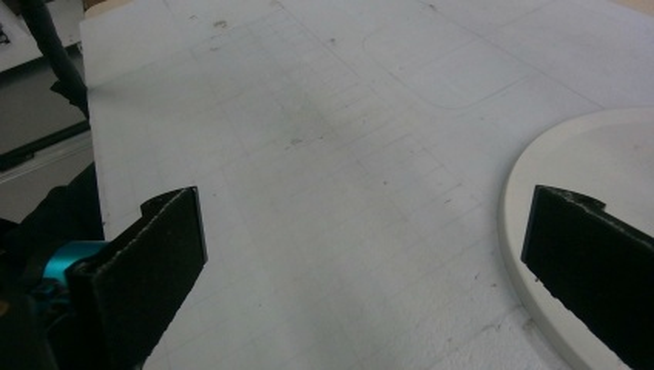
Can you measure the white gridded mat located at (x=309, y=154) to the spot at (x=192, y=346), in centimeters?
15.2 centimeters

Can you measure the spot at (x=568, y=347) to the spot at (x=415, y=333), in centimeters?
7.1 centimeters

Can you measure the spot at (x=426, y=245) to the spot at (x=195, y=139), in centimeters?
21.4 centimeters

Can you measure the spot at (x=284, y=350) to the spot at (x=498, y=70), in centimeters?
28.1 centimeters

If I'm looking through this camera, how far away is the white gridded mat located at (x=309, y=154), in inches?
10.5 inches

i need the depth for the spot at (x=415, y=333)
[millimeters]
181 millimeters

